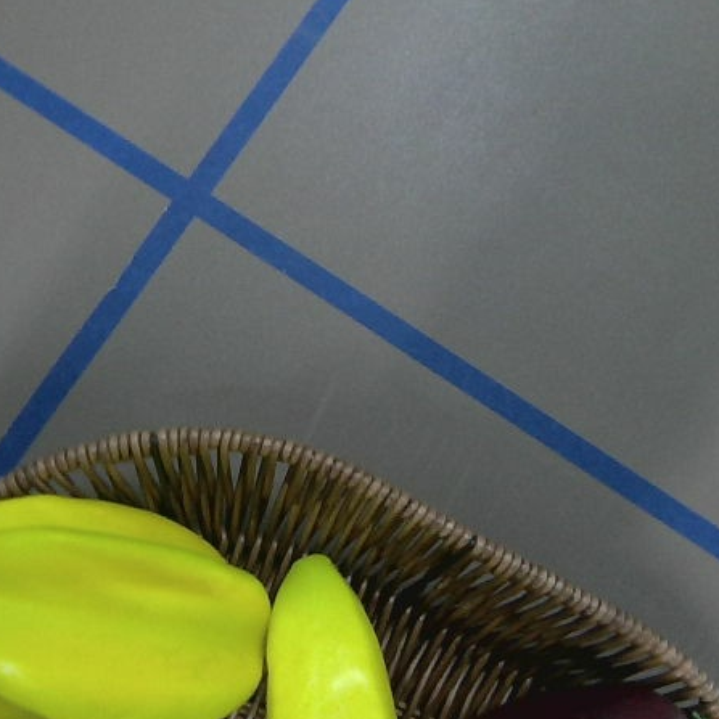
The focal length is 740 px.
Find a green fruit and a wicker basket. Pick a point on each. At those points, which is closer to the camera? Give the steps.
Green fruit: pixel (325, 665), depth ≈ 21.2 cm
Wicker basket: pixel (480, 626), depth ≈ 25.5 cm
Compare the depths: 21.2 < 25.5
Closer to the camera: green fruit
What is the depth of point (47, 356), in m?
0.268
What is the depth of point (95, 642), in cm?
19.0
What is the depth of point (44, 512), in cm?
20.8
